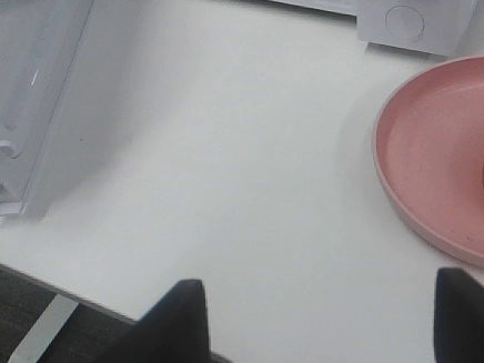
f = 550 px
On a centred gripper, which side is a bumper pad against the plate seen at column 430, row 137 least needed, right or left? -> left
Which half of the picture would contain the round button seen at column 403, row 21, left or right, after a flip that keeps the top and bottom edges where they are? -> left
